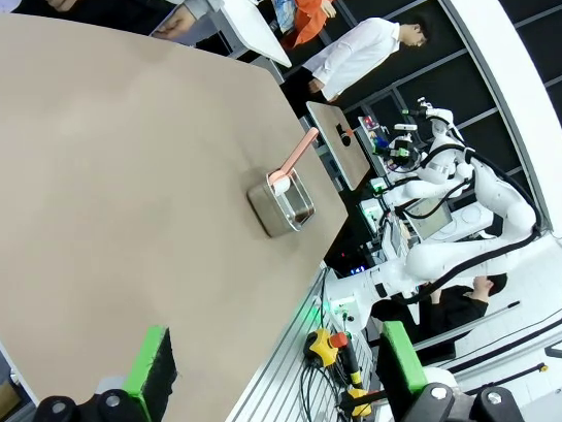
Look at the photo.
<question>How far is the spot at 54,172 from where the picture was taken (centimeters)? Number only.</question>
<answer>35</answer>
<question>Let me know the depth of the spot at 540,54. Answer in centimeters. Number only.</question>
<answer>361</answer>
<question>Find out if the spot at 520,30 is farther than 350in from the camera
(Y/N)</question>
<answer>N.</answer>
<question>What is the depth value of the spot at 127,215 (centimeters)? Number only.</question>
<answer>42</answer>
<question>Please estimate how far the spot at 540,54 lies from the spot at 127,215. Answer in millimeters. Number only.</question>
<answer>5096</answer>
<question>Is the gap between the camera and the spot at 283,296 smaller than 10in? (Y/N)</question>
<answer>N.</answer>
